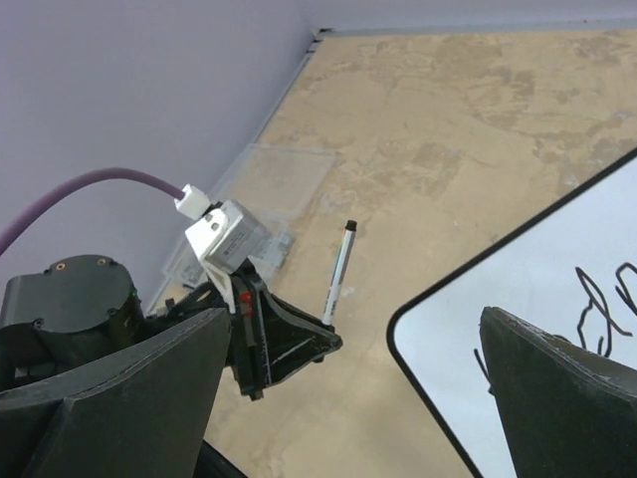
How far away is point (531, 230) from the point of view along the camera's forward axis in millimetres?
284

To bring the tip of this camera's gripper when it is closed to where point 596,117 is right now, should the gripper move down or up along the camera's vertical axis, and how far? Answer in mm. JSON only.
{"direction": "up", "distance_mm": 175}

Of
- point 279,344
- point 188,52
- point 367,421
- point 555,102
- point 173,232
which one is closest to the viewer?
point 279,344

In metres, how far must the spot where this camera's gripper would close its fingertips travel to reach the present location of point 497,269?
0.180

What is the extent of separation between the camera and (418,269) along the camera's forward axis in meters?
0.518

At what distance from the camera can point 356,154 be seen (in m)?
0.663

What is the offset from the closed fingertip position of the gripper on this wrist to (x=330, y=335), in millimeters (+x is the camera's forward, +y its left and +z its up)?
(249, 0, -60)

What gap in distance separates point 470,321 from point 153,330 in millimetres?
224

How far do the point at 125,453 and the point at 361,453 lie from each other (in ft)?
1.391

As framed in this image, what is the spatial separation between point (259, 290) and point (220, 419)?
0.315m

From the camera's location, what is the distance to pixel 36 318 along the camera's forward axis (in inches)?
10.16

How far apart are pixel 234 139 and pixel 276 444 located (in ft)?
1.831

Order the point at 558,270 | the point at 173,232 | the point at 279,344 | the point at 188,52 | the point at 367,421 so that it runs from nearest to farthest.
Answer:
1. the point at 558,270
2. the point at 279,344
3. the point at 367,421
4. the point at 188,52
5. the point at 173,232

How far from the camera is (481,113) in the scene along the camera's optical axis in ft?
1.903

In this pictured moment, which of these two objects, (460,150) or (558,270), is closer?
(558,270)

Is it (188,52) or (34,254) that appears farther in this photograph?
(188,52)

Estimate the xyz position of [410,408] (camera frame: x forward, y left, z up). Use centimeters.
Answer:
(44.8, -9.8, -18.0)

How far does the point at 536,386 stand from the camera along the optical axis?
3.45 inches

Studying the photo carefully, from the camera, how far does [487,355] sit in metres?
0.120

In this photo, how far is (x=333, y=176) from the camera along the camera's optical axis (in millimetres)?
665

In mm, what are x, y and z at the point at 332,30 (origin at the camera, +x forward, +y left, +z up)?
(872, -30, 420)

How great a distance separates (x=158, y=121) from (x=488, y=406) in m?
0.726

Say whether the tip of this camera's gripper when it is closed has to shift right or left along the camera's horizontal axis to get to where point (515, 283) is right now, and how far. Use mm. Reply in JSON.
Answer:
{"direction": "right", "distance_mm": 123}

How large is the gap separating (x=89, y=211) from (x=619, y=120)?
0.736 m

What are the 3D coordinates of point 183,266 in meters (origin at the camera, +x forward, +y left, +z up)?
(0.723, 0.217, -0.045)

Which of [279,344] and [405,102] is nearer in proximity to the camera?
[279,344]

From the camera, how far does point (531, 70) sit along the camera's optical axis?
1.868 feet
